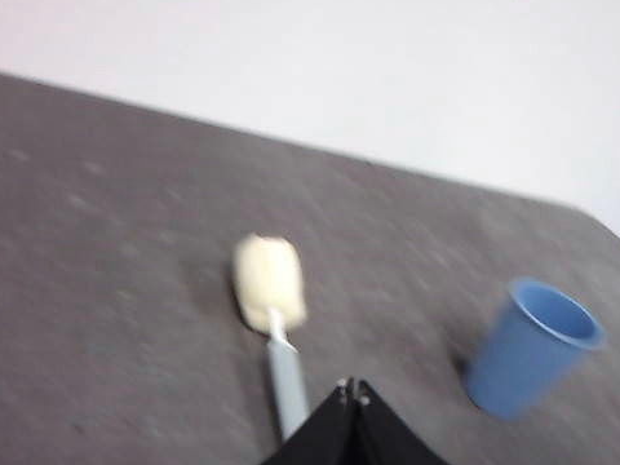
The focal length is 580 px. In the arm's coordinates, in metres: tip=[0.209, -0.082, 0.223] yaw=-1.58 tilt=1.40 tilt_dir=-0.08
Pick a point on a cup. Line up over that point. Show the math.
Cup: pixel (531, 348)
Where the gripper would land: below the picture
Gap right in the picture ~ 0.204 m
Gap up in the picture ~ 0.276 m
Picture right, in the arm's axes = (cos(yaw), sin(yaw)) = (cos(-1.58), sin(-1.58)) = (-0.009, -1.000)
Picture up, in the arm's axes = (-sin(yaw), cos(yaw)) = (1.000, -0.009)
Move = gap right * picture right + gap up * picture up = 0.204 * (-0.009, -1.000) + 0.276 * (1.000, -0.009) = (0.274, -0.206) m
Target = tip + move = (0.209, -0.082) + (0.274, -0.206) = (0.483, -0.288) m
Length of the move = sqrt(0.274**2 + (-0.206)**2) = 0.343 m
Lined up to begin with (within 0.02 m)? 0.343 >= 0.02, so no
